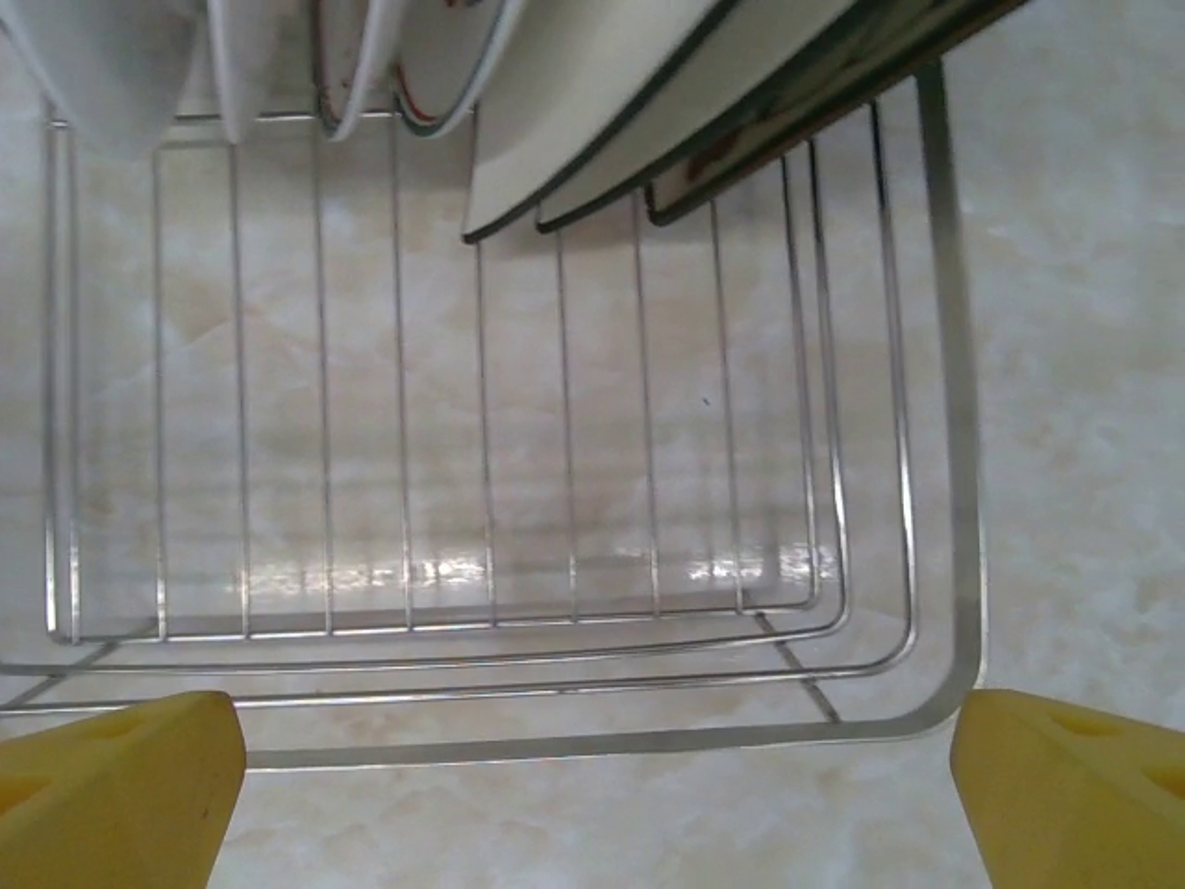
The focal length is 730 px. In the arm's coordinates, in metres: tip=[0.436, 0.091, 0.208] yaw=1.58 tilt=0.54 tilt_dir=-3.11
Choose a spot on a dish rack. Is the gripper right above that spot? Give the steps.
Dish rack: at (615, 486)
Going straight down, the gripper lands at: (598, 587)
Gap right in the image ~ 0.007 m
Gap up in the image ~ 0.040 m
Image right, in the arm's axes = (cos(yaw), sin(yaw)) = (cos(1.58), sin(1.58)) = (-0.009, 1.000)
Image up, in the arm's axes = (-sin(yaw), cos(yaw)) = (-1.000, -0.009)
Move = gap right * image right + gap up * image up = 0.007 * (-0.009, 1.000) + 0.040 * (-1.000, -0.009) = (-0.040, 0.007) m
Goal = tip + move = (0.436, 0.091) + (-0.040, 0.007) = (0.396, 0.098) m
Distance to move = sqrt((-0.040)**2 + 0.007**2) = 0.041 m
Lined up (within 0.02 m)? 0.041 >= 0.02, so no
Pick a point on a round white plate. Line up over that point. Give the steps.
Round white plate: at (454, 41)
Going straight down, the gripper lands at: (598, 587)
Gap right in the image ~ -0.041 m
Gap up in the image ~ 0.168 m
Image right, in the arm's axes = (cos(yaw), sin(yaw)) = (cos(1.58), sin(1.58)) = (-0.009, 1.000)
Image up, in the arm's axes = (-sin(yaw), cos(yaw)) = (-1.000, -0.009)
Move = gap right * image right + gap up * image up = -0.041 * (-0.009, 1.000) + 0.168 * (-1.000, -0.009) = (-0.168, -0.043) m
Goal = tip + move = (0.436, 0.091) + (-0.168, -0.043) = (0.268, 0.048) m
Distance to move = sqrt((-0.168)**2 + (-0.043)**2) = 0.173 m
Already lined up (within 0.02 m)? 0.173 >= 0.02, so no
